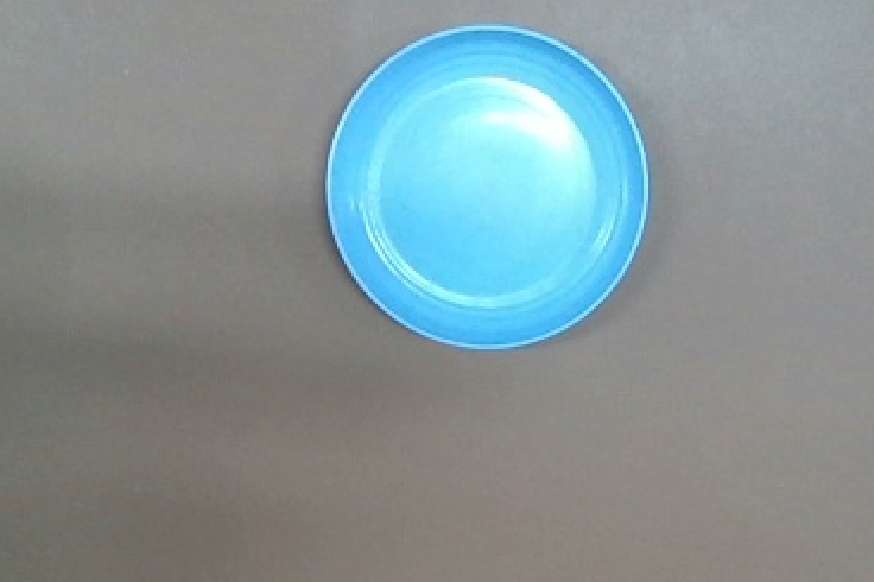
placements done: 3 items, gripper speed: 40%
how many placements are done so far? 3 items
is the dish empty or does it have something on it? empty
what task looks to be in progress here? unclear, maybe picking or placing tableware
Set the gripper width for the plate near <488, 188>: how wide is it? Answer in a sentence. From the image, the width of the plate near <488, 188> is estimated at 7.8 inches.
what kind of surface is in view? plain grey-brown flat surface
